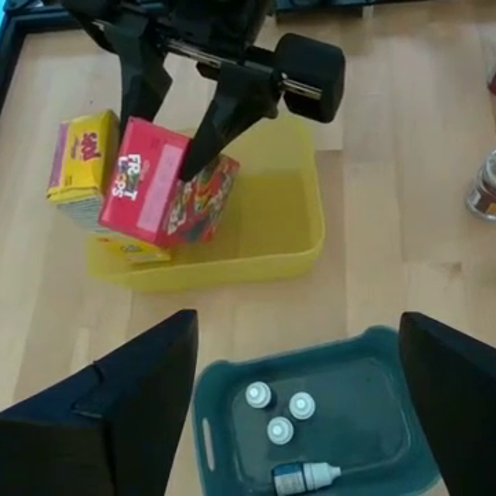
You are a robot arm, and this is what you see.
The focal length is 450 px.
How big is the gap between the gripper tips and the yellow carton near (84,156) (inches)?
9.7 in.
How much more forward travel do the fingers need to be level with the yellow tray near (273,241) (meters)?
0.282 m.
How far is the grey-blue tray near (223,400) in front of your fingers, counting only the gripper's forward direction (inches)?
6.9 in.
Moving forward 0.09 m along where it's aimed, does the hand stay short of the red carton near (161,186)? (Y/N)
Y.
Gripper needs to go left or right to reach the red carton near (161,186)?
Left.
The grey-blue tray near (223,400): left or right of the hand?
Left.
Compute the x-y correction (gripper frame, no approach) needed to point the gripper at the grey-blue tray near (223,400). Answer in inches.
1.4 in to the left, 6.3 in down.
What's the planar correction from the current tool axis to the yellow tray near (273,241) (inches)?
0.2 in to the right, 2.8 in down.
